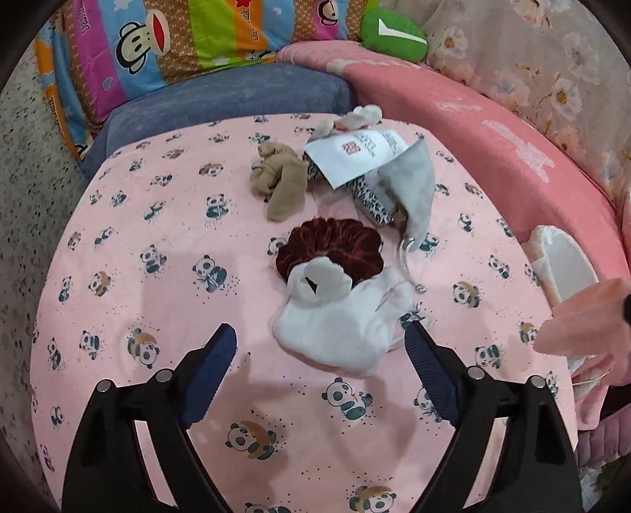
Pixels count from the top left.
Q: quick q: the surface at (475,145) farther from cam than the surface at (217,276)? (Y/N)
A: Y
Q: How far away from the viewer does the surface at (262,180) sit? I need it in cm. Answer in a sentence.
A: The surface at (262,180) has a depth from the camera of 23.1cm.
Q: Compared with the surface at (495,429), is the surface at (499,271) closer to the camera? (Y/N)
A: N
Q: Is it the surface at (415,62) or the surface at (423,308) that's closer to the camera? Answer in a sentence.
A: Of the two, the surface at (415,62) and the surface at (423,308), the one nearest the camera is the surface at (423,308).
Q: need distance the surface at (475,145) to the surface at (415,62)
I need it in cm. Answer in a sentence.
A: The 3D distance between the surface at (475,145) and the surface at (415,62) comes to 85.2cm.
